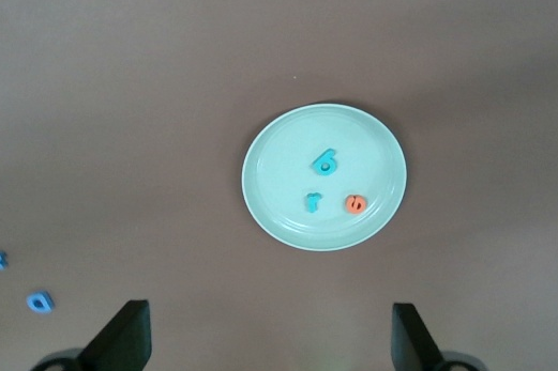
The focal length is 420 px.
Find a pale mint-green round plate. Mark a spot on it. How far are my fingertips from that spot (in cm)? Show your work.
Where the fingertips would meet: pixel (275, 312), depth: about 16.4 cm
Pale mint-green round plate: pixel (280, 173), depth: about 51.6 cm
Ahead = object depth - fingertip depth = 51.6 - 16.4 = 35.2 cm
Right of the fingertips: about -1.7 cm
Down from the fingertips: about -4.5 cm
Distance = sqrt(ahead^2 + right^2 + down^2) = sqrt(35.2^2 + (-1.7)^2 + (-4.5)^2) = 35.5 cm
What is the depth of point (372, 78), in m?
0.474
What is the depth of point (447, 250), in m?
0.572
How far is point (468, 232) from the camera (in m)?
0.560
